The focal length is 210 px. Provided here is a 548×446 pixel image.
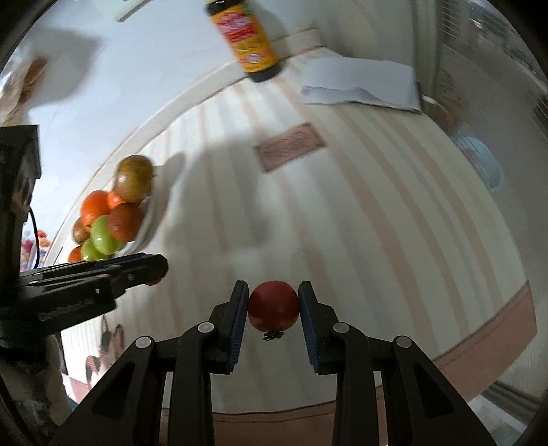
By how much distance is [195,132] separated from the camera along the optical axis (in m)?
0.298

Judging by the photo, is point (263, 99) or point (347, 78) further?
point (263, 99)

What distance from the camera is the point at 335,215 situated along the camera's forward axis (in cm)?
17.7

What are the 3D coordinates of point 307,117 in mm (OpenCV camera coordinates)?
(41, -139, 225)

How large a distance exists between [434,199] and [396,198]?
0.039 meters

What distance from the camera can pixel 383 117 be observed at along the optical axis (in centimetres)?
18.9

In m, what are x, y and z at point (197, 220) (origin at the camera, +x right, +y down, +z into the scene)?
(-0.086, -0.015, 0.232)

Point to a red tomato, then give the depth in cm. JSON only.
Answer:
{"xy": [273, 305], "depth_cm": 10.4}

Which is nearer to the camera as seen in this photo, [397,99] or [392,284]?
[392,284]

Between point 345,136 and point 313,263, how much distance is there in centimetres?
13.6

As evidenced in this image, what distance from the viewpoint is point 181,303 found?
20.5 cm

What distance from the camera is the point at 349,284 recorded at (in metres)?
0.155

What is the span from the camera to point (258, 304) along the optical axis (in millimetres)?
106

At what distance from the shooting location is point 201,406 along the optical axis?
40 millimetres

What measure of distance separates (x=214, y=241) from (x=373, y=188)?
162 mm

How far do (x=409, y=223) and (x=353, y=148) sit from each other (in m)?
0.092

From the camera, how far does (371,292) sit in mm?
147
